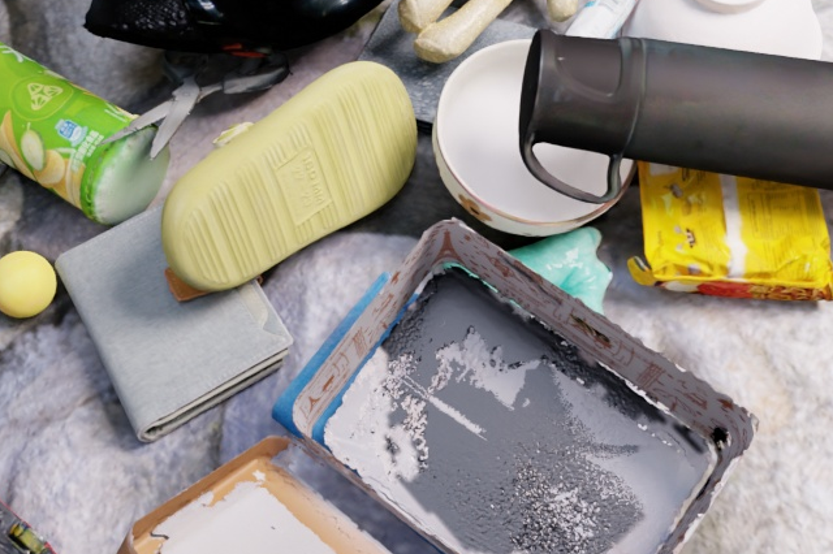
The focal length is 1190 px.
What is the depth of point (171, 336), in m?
0.681
